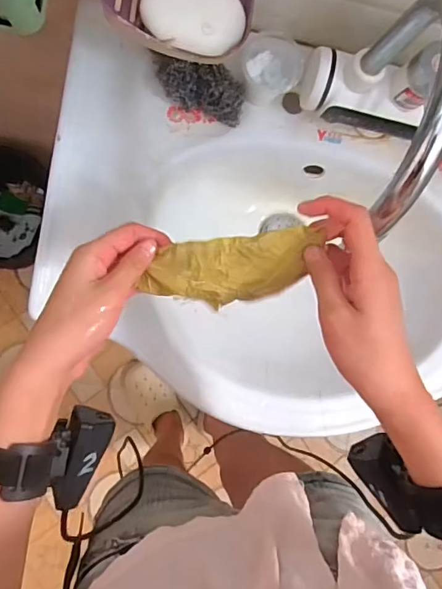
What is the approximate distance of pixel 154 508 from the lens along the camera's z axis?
52.1cm

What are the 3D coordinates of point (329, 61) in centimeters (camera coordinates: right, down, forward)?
(10.8, -23.3, 48.1)

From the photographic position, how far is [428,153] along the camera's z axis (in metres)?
0.30

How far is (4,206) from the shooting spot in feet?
3.87

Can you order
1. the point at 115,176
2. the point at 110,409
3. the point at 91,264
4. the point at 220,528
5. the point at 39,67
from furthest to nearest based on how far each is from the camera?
the point at 110,409, the point at 39,67, the point at 115,176, the point at 220,528, the point at 91,264

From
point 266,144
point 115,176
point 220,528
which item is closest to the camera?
point 220,528

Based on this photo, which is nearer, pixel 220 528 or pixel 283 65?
pixel 220 528

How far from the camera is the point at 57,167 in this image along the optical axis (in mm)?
510

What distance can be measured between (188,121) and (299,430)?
0.37 meters

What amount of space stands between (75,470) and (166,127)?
1.217 ft

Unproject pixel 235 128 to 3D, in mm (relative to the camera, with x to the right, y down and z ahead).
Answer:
(17, -192, 558)

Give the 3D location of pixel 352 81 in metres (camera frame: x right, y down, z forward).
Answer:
(0.131, -0.214, 0.483)

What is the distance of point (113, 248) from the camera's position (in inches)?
13.88

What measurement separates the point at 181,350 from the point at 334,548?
0.819 ft

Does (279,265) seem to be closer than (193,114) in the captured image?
Yes

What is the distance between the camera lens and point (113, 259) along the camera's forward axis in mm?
353

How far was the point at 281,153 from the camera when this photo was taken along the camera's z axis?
59.3 cm

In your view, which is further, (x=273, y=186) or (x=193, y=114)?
(x=273, y=186)

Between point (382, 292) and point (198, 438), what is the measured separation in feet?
3.52

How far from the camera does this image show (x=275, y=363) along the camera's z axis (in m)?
0.60

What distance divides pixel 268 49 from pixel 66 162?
25.2cm

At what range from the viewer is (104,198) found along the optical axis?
20.59 inches

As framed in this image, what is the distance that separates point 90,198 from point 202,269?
222 millimetres
